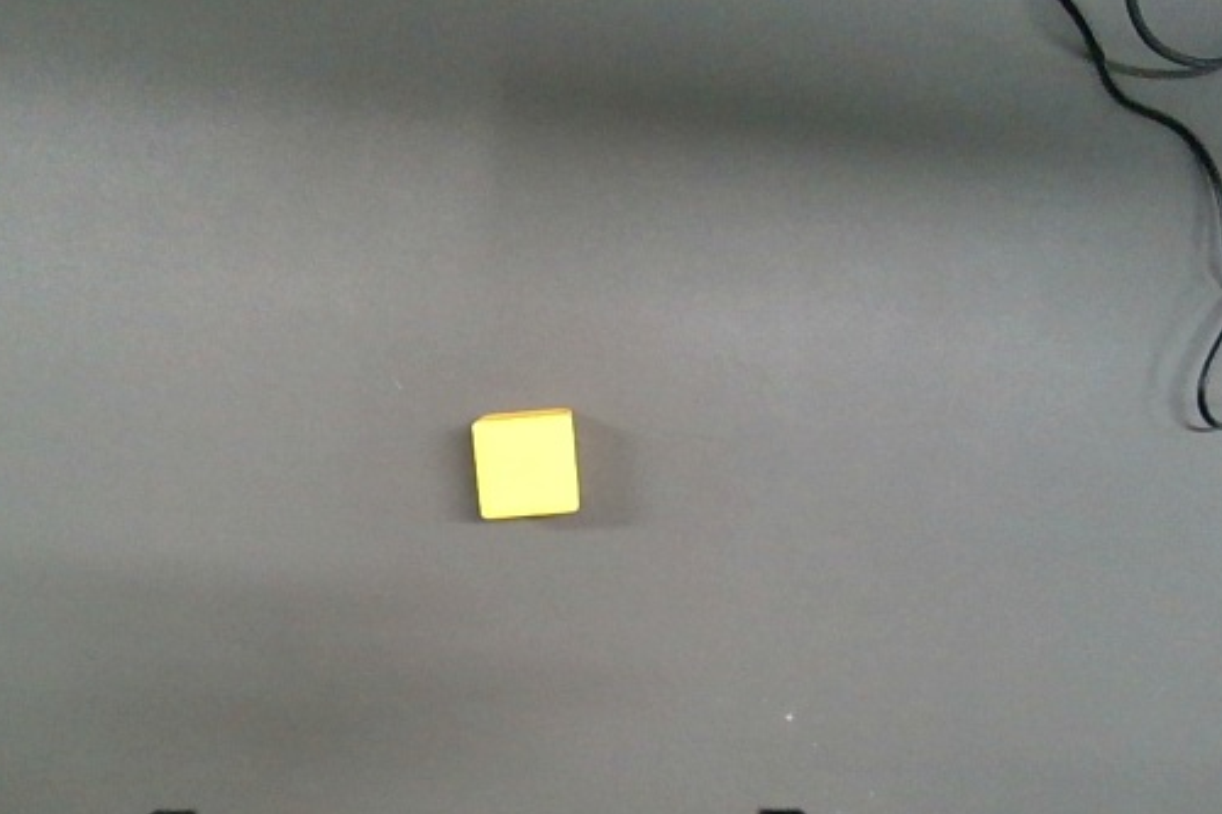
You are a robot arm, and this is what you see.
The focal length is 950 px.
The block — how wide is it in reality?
Approximately 5.0 cm
